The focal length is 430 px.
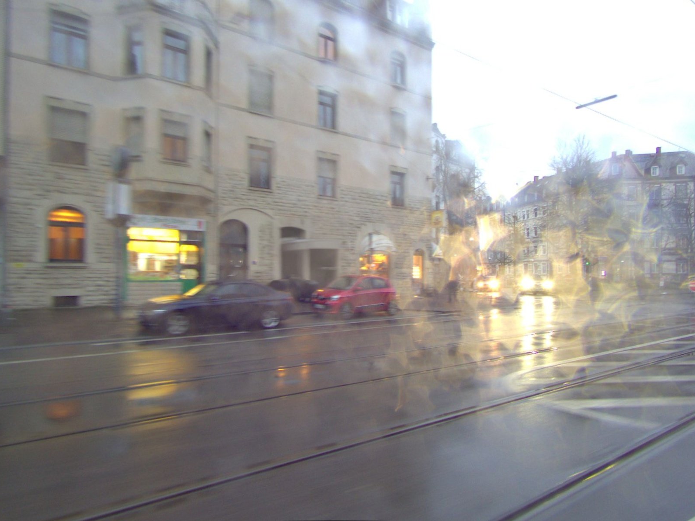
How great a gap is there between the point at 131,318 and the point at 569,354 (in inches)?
457

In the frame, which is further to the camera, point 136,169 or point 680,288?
point 680,288

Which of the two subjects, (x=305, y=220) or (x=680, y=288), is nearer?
(x=305, y=220)

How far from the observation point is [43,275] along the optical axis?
15.0m

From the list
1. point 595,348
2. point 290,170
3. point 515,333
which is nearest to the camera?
point 595,348

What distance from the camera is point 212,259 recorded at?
18608 millimetres

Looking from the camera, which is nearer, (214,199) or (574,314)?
(214,199)

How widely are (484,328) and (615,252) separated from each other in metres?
67.6

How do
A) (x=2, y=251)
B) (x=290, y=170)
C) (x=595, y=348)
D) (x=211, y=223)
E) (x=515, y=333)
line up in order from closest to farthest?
(x=595, y=348), (x=515, y=333), (x=2, y=251), (x=211, y=223), (x=290, y=170)

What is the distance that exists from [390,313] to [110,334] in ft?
32.1

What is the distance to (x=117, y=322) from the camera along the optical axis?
1225cm

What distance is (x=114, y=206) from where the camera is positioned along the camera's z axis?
12305mm

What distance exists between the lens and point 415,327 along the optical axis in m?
11.7

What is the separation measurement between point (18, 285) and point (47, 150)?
481cm

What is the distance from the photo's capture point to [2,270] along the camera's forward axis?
47.0 feet

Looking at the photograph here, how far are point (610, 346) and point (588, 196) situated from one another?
40.5m

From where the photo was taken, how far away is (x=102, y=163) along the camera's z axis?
16169 millimetres

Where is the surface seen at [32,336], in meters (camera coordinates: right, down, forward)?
(-7.56, 1.75, 10.10)

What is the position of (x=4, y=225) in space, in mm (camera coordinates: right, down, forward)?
(-11762, -1161, 14397)

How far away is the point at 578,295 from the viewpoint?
33310 mm

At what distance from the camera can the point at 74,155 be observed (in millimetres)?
15878

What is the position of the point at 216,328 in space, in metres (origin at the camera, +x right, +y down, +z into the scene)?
(-3.80, 1.88, 12.36)

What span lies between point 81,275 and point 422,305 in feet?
44.8
